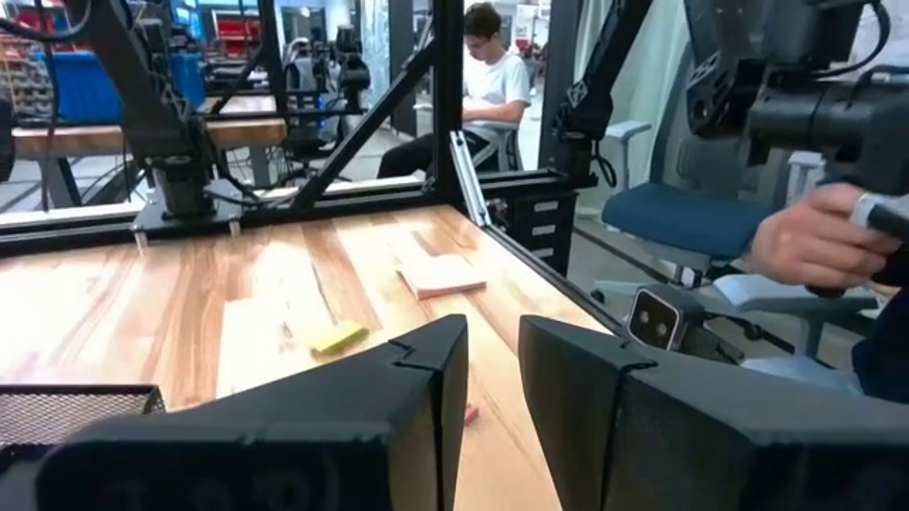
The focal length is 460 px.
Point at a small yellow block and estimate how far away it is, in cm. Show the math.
Pixel: (348, 332)
Edges: (313, 350), (360, 326)
Size in the image = √((360 − 313)² + (350 − 326)²) = 53 px
Actual size ≈ 4.5 cm
Depth = focal length × actual size ÷ size in the image = 460 × 4.5 ÷ 53 = 39.1 cm
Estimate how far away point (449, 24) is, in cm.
64.5
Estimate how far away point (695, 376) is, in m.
0.058
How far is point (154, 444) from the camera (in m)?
0.036
